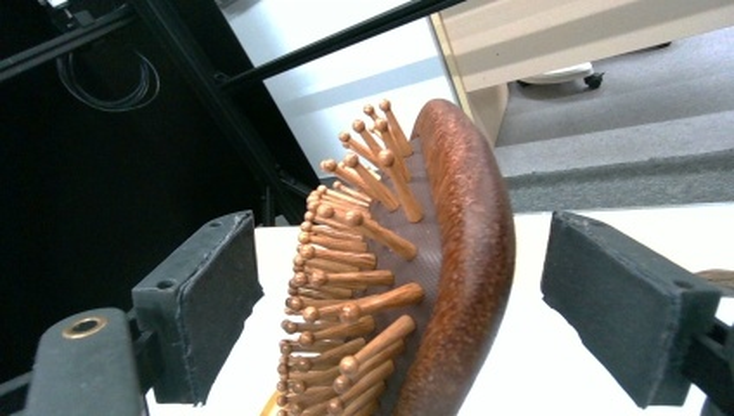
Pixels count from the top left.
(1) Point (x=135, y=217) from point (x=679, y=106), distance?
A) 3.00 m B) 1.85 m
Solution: B) 1.85 m
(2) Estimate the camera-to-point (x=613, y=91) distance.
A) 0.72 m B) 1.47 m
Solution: B) 1.47 m
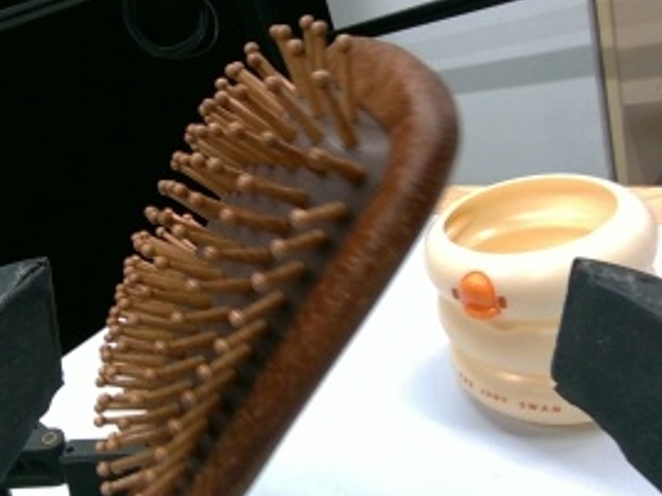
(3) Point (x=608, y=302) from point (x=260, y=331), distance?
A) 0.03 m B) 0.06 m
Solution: B) 0.06 m
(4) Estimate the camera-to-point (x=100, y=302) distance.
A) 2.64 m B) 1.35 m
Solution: B) 1.35 m
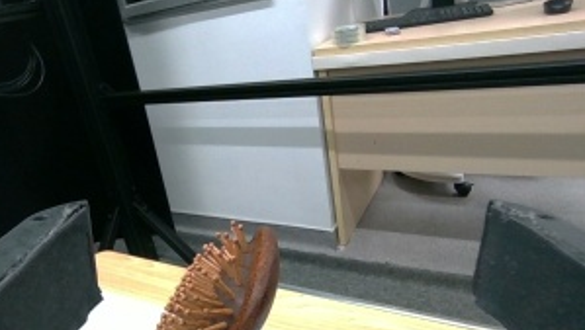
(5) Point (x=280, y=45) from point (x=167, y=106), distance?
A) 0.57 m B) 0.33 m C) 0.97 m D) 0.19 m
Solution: A) 0.57 m
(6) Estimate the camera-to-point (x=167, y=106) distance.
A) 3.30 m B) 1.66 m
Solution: B) 1.66 m
